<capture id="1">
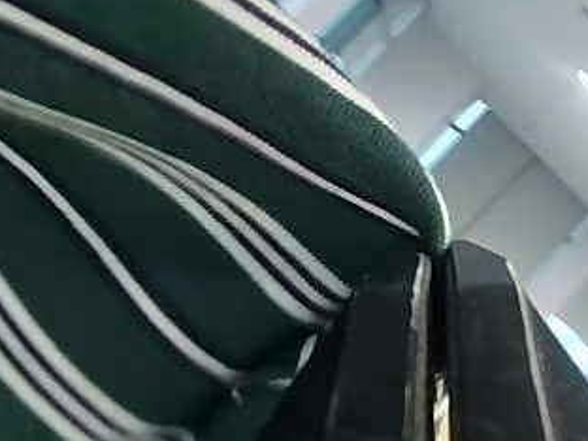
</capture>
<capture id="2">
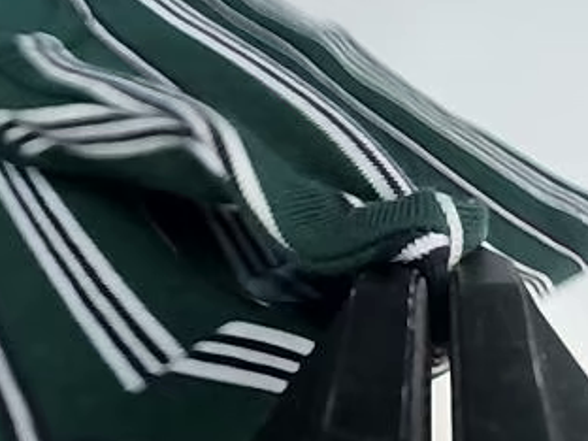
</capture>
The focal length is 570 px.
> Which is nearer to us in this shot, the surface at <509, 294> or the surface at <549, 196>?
The surface at <509, 294>
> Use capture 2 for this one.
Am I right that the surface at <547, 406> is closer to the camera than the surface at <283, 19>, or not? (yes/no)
Yes
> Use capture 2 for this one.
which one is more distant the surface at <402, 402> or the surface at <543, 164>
The surface at <543, 164>
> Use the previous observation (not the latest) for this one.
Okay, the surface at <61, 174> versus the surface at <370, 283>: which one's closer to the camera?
The surface at <370, 283>
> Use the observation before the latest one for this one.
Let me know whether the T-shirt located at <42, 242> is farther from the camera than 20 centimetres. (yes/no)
No
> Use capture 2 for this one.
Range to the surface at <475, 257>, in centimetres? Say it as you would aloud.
Eight centimetres
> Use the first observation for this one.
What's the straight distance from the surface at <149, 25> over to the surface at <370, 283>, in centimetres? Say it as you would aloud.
Four centimetres
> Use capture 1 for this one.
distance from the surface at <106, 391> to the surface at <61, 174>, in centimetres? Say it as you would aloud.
Four centimetres
